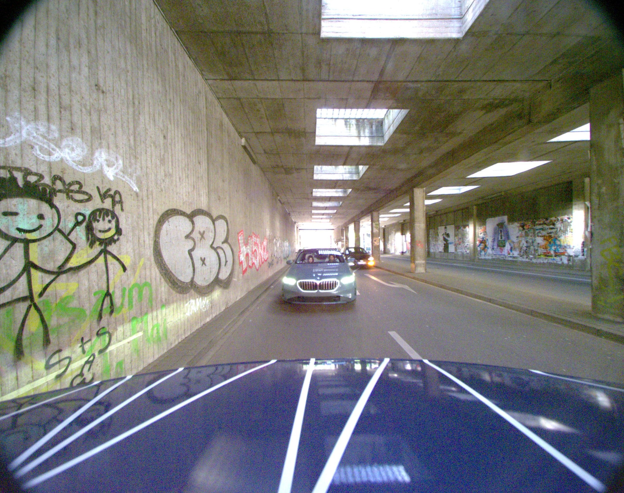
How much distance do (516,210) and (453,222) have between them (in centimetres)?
638

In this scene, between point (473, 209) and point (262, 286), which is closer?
point (262, 286)

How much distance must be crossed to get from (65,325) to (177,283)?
155 centimetres

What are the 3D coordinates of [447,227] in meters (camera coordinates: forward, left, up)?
(21.39, -13.14, 2.12)

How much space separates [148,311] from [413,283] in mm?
9019

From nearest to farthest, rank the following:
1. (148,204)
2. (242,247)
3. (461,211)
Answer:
(148,204) < (242,247) < (461,211)

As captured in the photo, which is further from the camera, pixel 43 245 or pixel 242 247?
pixel 242 247

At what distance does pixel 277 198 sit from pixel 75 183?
1263cm

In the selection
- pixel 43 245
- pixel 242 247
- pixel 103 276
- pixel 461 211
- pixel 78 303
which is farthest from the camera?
pixel 461 211

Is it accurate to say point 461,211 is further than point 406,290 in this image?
Yes

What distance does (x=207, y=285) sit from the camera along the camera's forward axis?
14.6 feet

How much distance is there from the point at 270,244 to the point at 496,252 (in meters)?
16.1

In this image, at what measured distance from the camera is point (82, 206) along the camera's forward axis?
2.05 metres

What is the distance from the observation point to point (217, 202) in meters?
5.04

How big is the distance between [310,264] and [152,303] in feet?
16.4

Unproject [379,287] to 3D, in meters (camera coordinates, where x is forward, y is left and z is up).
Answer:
(8.61, -2.59, -1.50)

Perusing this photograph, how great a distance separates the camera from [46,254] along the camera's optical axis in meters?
1.77

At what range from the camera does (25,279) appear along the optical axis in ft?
5.40

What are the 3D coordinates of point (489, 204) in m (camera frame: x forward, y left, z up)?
(16.43, -13.20, 3.33)

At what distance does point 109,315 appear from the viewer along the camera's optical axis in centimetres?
231

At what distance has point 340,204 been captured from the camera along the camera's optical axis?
18295mm

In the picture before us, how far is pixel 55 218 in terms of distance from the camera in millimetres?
1837

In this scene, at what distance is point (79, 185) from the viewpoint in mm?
2048
